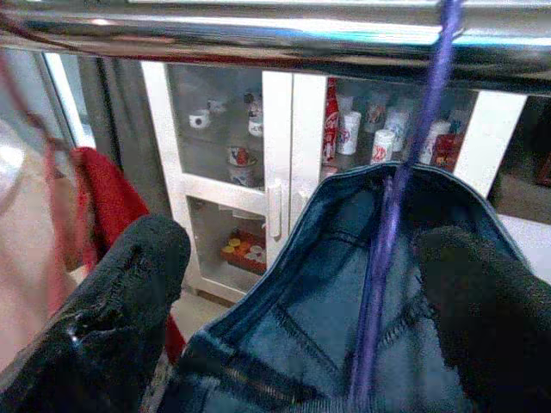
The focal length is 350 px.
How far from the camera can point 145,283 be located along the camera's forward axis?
75mm

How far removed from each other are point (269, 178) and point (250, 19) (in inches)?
26.50

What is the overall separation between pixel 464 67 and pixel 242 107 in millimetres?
905

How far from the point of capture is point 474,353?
0.256 ft

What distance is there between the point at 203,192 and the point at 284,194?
235 millimetres

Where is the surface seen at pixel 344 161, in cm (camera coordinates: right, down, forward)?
(14.8, -8.8, 75.5)

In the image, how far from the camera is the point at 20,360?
2.10 inches

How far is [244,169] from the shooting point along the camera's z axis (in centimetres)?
93.2

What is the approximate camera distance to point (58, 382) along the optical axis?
0.177 ft

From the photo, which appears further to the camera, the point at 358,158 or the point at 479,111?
the point at 358,158

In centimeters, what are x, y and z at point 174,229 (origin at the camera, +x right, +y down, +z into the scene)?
(-2.8, 0.7, 9.4)

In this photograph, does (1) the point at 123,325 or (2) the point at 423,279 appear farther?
(2) the point at 423,279

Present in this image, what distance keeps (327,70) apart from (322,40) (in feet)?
0.04

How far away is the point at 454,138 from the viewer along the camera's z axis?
2.039 ft

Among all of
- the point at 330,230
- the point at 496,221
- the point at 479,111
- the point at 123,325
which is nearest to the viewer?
the point at 123,325

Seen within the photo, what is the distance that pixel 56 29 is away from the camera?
0.456 ft

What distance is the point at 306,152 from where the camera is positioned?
2.321 ft

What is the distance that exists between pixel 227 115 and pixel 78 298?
0.94 metres

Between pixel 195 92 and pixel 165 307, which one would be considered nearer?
pixel 165 307

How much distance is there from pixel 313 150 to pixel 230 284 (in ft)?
1.82

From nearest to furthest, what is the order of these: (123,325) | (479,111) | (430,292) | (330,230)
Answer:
1. (123,325)
2. (430,292)
3. (330,230)
4. (479,111)

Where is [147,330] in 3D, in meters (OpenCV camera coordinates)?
(-0.027, 0.027, 0.074)

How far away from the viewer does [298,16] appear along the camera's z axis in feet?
0.34
